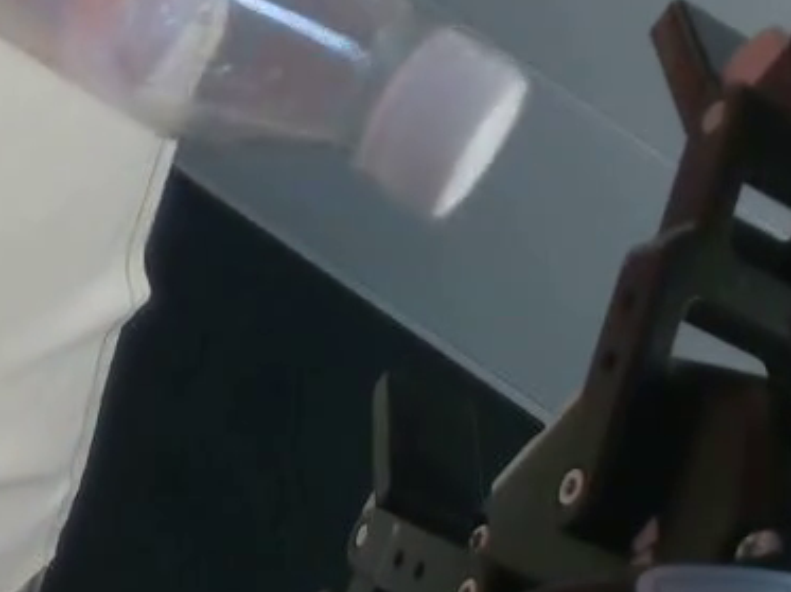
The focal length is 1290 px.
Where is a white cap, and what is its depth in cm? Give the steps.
Pixel: (442, 122)
Edge pixels: (392, 195), (488, 50)
Apparent size = sqrt((488 - 392)^2 + (195 - 50)^2) = 174 px
Actual size: about 3.1 cm
Distance from the camera = focal length * actual size / apparent size = 1290 * 3.1 / 174 = 23.0 cm
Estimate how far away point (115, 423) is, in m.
1.295
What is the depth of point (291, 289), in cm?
143.2
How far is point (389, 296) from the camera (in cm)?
148.5
